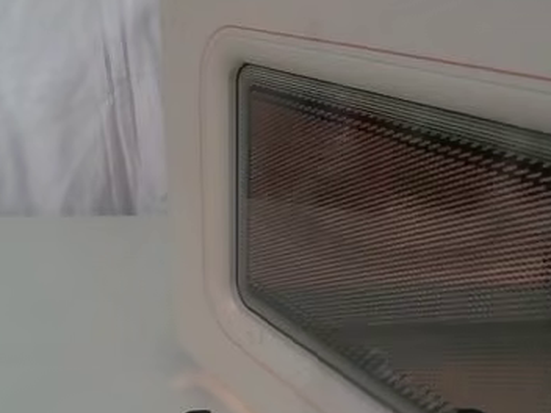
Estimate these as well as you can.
Q: farther from camera: the spot at (133, 60) or the spot at (52, 401)?
A: the spot at (133, 60)
Q: So how far away from us is the spot at (234, 89) in this picture?
A: around 28.7cm
Q: how far away is the spot at (273, 391) from the spot at (212, 374)
A: around 6.5cm
Q: What's the distance from my viewpoint to the spot at (32, 240)?
A: around 57.9cm
Q: Out of the spot at (273, 391) and the spot at (212, 374), which is closer in?
A: the spot at (273, 391)
Q: Give the 3D distance separating the spot at (32, 240) and the spot at (133, 60).
A: around 21.3cm
Q: Less than 50cm between the lens and the spot at (373, 396)?
A: yes
